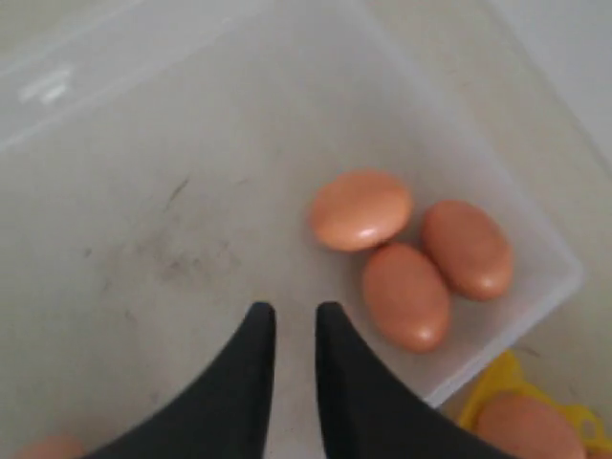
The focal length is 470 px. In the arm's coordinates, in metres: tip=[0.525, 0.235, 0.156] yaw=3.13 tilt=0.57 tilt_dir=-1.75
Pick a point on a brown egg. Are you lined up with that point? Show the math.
Brown egg: at (406, 296)
Going straight down, the gripper lands at: (270, 320)
Error right in the image: about 0.068 m
Error up in the image: about 0.014 m
Image right, in the arm's axes = (cos(yaw), sin(yaw)) = (cos(3.13), sin(3.13)) = (-1.000, 0.012)
Image up, in the arm's axes = (-sin(yaw), cos(yaw)) = (-0.012, -1.000)
Move = error right * image right + error up * image up = 0.068 * (-1.000, 0.012) + 0.014 * (-0.012, -1.000) = (-0.068, -0.013) m
Target = tip + move = (0.525, 0.235) + (-0.068, -0.013) = (0.457, 0.222) m
Distance to move = sqrt((-0.068)^2 + (-0.013)^2) = 0.069 m
Lined up (within 0.02 m)? 0.069 >= 0.02, so no
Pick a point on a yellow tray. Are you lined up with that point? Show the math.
Yellow tray: at (502, 377)
Going straight down, the gripper lands at: (270, 320)
Error right in the image: about 0.130 m
Error up in the image: about -0.028 m
Image right, in the arm's axes = (cos(yaw), sin(yaw)) = (cos(3.13), sin(3.13)) = (-1.000, 0.012)
Image up, in the arm's axes = (-sin(yaw), cos(yaw)) = (-0.012, -1.000)
Move = error right * image right + error up * image up = 0.130 * (-1.000, 0.012) + (-0.028) * (-0.012, -1.000) = (-0.130, 0.030) m
Target = tip + move = (0.525, 0.235) + (-0.130, 0.030) = (0.395, 0.265) m
Distance to move = sqrt((-0.130)^2 + 0.030^2) = 0.133 m
Lined up (within 0.02 m)? 0.133 >= 0.02, so no
